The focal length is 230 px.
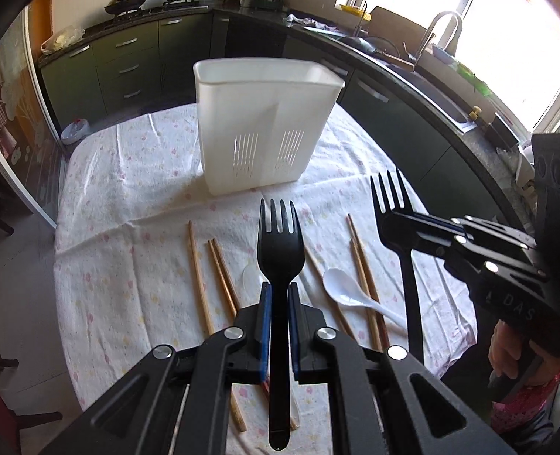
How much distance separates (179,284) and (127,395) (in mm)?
190

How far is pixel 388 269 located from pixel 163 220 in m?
0.299

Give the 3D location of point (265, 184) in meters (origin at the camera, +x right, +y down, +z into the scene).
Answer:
(-0.020, -0.058, 0.304)

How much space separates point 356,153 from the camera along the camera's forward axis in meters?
0.391

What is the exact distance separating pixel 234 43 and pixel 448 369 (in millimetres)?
1687

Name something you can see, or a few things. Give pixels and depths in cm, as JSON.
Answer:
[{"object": "white caddy", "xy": [265, 125], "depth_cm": 21.2}, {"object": "white spoon", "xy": [348, 291], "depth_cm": 25.5}]

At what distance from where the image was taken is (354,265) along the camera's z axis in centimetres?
27.6

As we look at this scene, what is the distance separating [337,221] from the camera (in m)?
0.305

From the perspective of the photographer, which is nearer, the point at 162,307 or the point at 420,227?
the point at 420,227

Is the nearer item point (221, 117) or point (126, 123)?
point (221, 117)

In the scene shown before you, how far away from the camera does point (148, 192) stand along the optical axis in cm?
26.8

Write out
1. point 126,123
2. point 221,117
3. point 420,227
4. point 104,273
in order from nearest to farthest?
1. point 420,227
2. point 221,117
3. point 104,273
4. point 126,123

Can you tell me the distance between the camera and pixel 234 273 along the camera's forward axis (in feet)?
0.789

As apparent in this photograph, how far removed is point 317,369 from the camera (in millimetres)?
66

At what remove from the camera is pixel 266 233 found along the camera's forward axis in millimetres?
131

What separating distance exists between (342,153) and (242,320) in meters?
0.367

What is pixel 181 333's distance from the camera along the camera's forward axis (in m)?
0.196

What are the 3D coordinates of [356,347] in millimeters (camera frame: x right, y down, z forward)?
(27, 42, 69)
